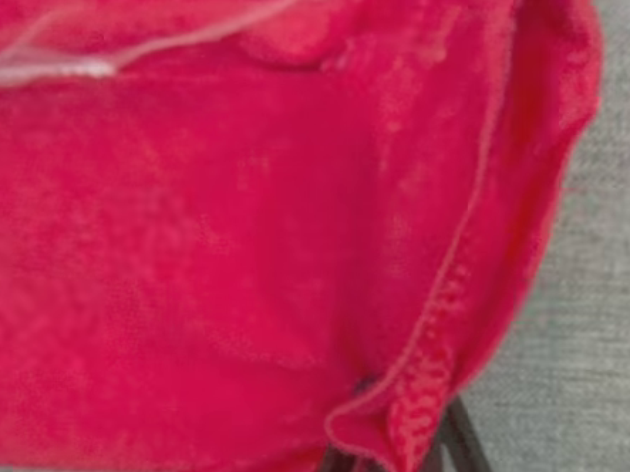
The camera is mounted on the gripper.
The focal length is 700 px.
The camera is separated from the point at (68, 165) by 11.4 cm.
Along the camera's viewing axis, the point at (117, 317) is 11.3 cm out.
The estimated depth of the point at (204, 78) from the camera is 10.8 cm.
